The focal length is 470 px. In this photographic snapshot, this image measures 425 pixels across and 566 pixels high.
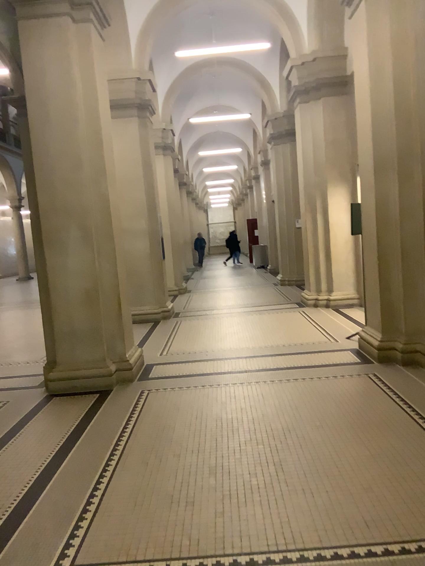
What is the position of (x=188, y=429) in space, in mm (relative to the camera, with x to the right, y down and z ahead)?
(-189, 1231, 3785)

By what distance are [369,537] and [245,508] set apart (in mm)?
666

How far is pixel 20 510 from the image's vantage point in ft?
9.10

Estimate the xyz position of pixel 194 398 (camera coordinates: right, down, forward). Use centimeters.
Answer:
(-16, 116, 449)

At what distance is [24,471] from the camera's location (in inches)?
129

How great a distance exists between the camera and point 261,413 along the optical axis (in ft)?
13.0

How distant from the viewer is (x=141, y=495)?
284 cm

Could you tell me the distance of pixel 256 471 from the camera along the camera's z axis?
3.02 meters

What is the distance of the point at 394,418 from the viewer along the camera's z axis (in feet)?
12.0

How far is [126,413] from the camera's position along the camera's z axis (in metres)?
4.23

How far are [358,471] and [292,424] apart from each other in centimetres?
82

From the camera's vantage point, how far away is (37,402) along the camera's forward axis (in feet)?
15.3

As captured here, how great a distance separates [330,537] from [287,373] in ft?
8.68

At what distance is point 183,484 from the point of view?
293cm

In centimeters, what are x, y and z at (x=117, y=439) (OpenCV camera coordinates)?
(-74, 128, 368)
